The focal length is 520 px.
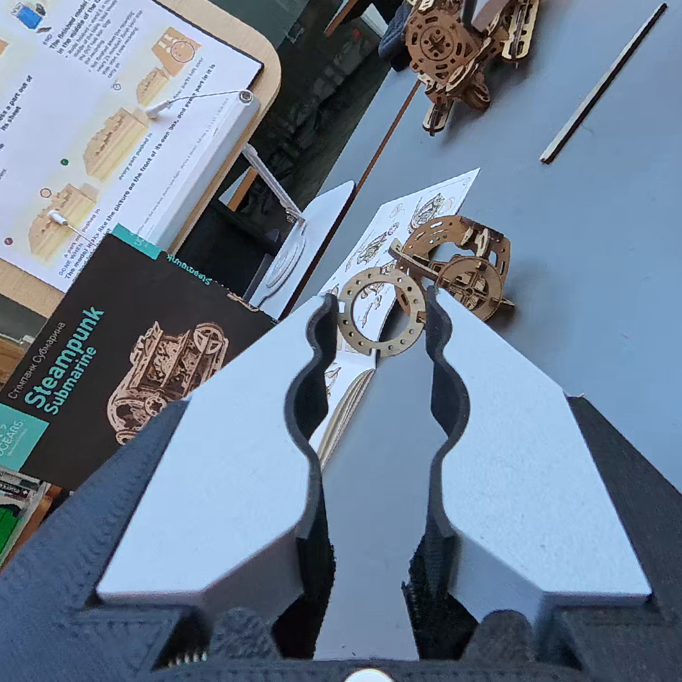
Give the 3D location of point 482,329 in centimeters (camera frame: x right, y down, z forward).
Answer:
(3.2, -0.2, 11.1)

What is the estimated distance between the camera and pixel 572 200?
23.5 cm

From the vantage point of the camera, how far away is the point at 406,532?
0.21 meters

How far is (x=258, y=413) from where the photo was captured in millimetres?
93

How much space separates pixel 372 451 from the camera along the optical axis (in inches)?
10.57

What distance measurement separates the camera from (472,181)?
335mm

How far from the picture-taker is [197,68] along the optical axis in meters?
0.52

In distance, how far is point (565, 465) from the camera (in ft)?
0.25

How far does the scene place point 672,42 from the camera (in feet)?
0.76

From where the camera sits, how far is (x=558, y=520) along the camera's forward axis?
0.07 metres

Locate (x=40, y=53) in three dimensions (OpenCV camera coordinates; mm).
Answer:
(-269, -263, 504)
